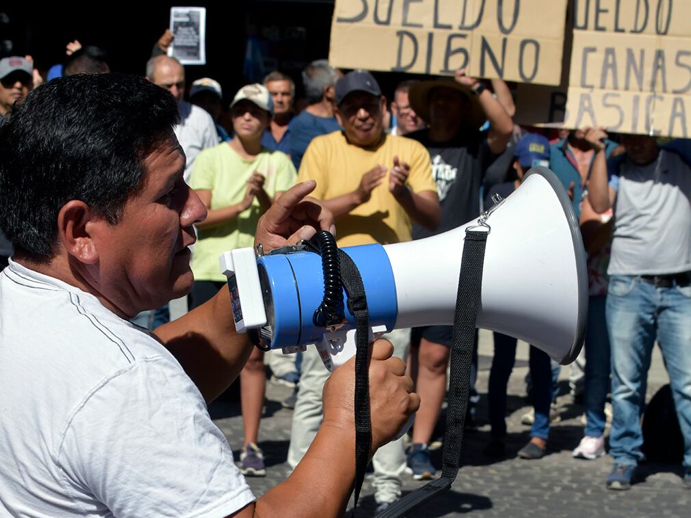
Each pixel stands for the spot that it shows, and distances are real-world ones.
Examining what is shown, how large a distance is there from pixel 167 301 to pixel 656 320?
14.2 ft

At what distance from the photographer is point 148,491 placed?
60.6 inches

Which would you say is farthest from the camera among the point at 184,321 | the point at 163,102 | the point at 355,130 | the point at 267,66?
the point at 267,66

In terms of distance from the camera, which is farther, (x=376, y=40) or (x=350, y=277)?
(x=376, y=40)

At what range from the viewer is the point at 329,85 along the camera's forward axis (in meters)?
7.83

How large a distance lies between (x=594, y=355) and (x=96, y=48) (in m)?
3.43

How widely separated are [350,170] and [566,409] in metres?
3.13

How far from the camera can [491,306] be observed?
2.14m

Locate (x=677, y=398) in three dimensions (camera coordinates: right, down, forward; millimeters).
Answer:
(1679, 703, 5653)

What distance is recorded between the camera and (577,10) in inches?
219

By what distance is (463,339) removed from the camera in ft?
6.69

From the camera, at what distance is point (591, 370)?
6398mm

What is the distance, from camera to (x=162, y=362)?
5.34 feet

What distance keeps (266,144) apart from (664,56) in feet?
10.7

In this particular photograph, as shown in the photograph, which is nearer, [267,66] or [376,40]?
[376,40]

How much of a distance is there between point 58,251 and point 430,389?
4024 mm

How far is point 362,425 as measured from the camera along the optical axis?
5.80ft

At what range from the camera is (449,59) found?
5.37 m

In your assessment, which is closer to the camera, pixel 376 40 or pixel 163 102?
pixel 163 102

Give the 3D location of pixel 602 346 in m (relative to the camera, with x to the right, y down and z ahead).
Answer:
(1.47, 0.50, 6.38)

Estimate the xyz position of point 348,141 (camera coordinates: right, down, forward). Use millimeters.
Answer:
(16, -559, 5297)

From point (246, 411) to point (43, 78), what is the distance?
13.9 ft

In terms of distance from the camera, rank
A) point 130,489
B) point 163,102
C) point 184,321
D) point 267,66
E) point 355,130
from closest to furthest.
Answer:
point 130,489
point 163,102
point 184,321
point 355,130
point 267,66
